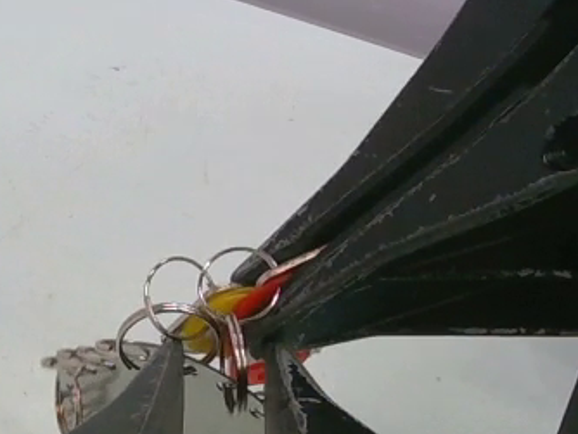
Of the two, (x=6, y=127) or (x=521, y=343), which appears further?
(x=6, y=127)

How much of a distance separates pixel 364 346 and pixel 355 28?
454 mm

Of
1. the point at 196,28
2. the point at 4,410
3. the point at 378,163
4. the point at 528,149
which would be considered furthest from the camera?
the point at 196,28

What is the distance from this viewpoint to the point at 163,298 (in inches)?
18.11

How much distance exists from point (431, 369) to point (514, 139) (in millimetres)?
338

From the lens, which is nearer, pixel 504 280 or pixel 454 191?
pixel 454 191

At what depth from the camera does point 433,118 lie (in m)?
0.13

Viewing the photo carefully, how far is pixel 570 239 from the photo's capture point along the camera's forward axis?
13.9cm

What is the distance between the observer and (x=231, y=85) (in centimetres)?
64.2

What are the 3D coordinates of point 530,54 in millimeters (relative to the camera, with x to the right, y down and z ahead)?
(40, -27, 119)

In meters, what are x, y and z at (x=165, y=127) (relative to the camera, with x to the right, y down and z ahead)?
(-0.109, -0.078, 0.595)

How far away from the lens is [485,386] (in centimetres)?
42.6

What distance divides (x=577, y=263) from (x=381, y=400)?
290mm

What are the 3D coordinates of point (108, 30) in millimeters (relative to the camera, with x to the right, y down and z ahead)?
(-188, -192, 703)

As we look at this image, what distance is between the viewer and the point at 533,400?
421 mm

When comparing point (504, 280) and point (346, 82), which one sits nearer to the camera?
point (504, 280)

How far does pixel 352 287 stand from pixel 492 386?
0.32m

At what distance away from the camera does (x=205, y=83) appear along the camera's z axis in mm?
642

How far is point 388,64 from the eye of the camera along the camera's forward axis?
0.68 m

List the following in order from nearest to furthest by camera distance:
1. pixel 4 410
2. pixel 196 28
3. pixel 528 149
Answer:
pixel 528 149 < pixel 4 410 < pixel 196 28

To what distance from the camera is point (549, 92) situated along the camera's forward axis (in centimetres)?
11.3

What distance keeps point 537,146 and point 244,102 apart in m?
0.53
